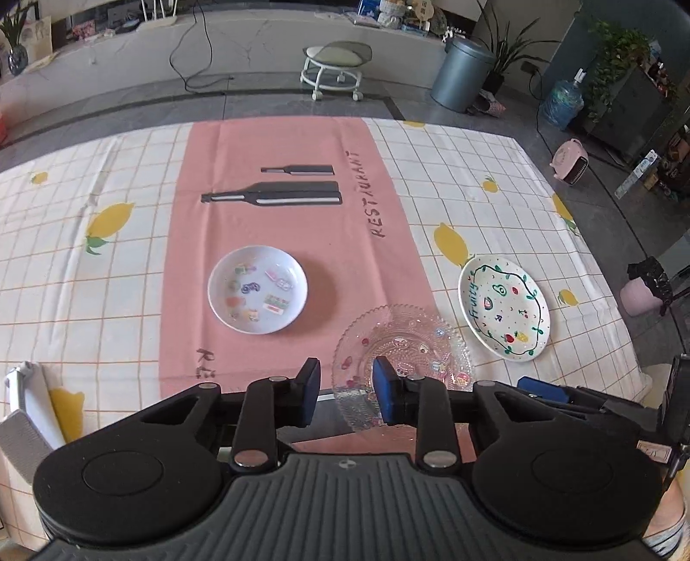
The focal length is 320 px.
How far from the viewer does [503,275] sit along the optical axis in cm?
38.9

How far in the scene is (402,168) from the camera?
0.457 meters

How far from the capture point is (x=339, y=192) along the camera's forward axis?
0.398 meters

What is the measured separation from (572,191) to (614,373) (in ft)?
4.901

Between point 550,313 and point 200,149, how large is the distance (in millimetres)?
547

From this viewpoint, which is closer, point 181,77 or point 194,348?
point 194,348

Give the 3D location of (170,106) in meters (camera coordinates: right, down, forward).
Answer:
(-0.745, -0.768, 1.055)

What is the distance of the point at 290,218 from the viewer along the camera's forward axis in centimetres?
36.5

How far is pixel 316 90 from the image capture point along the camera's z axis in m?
1.194

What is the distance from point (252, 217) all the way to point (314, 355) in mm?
175

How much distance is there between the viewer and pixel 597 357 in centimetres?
37.2

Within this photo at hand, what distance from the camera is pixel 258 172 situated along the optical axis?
39.1cm

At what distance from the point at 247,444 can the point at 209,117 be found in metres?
1.315

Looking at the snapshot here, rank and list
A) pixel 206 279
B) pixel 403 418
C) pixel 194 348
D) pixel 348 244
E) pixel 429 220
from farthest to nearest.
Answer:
pixel 429 220 → pixel 348 244 → pixel 206 279 → pixel 194 348 → pixel 403 418

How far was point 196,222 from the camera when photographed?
0.335 meters

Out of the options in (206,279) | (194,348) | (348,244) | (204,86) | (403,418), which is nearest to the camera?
(403,418)

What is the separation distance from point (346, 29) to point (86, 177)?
4.624 feet

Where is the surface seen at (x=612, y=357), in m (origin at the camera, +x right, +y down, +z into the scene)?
(0.430, 0.111, 0.380)

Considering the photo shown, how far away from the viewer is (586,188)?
1.499 metres

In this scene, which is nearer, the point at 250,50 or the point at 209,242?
the point at 209,242

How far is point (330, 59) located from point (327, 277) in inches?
48.60

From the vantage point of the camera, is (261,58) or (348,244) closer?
(348,244)

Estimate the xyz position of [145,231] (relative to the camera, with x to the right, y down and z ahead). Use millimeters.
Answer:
(-230, -65, 315)
